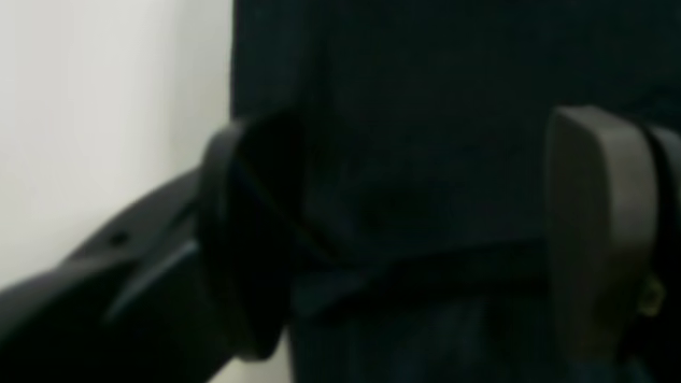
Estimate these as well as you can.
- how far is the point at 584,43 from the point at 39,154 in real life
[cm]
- 17.3 centimeters
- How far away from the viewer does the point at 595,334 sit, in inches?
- 3.3 inches
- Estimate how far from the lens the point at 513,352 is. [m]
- 0.160 meters
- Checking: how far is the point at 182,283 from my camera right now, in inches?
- 3.3 inches
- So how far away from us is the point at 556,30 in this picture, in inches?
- 6.5 inches
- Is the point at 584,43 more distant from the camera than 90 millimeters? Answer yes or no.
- yes
